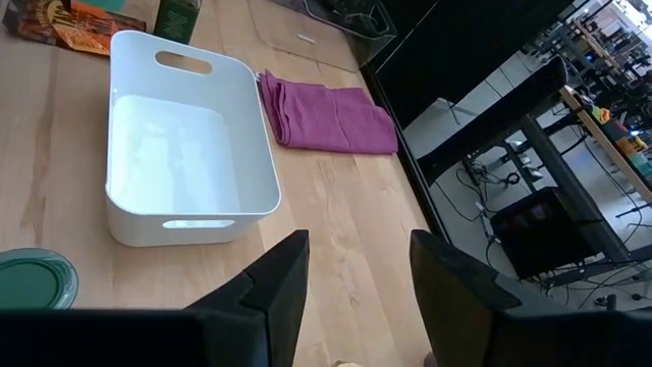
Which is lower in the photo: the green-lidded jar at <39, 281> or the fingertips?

the green-lidded jar at <39, 281>

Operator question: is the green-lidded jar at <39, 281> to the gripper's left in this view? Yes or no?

yes

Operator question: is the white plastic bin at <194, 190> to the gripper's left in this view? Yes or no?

yes

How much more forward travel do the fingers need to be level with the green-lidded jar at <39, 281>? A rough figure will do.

4 centimeters

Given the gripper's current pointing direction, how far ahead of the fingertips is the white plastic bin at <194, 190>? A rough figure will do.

23 centimeters

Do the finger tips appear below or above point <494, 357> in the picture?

above

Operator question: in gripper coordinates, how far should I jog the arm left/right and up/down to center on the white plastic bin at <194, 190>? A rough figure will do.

left by 15 centimeters; down by 7 centimeters

